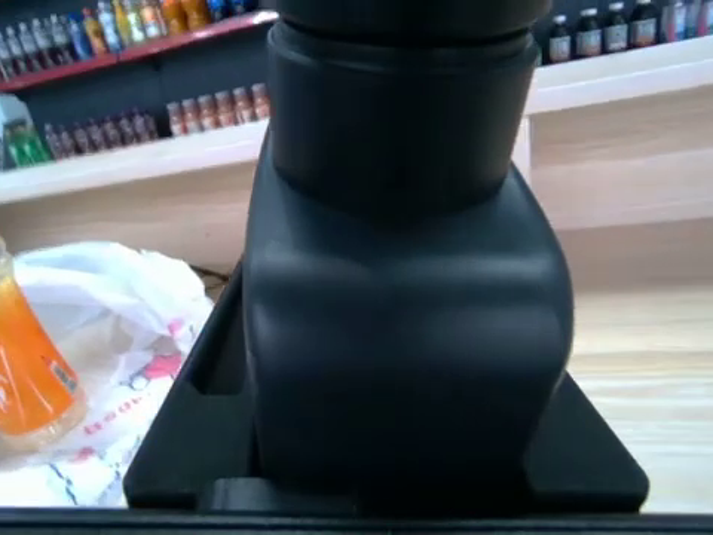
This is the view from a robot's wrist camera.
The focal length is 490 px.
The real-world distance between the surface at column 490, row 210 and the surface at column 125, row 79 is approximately 94.2 inches.
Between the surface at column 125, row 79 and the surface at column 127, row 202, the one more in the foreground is the surface at column 127, row 202.
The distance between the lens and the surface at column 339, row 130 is 2.2 inches.
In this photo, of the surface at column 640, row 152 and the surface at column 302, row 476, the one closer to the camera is the surface at column 302, row 476.
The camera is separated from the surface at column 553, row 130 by 19.5 inches.
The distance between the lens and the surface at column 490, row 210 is 2.5 inches.
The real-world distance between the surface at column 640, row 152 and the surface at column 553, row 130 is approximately 3.4 inches.
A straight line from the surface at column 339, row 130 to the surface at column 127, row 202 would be 25.9 inches long.
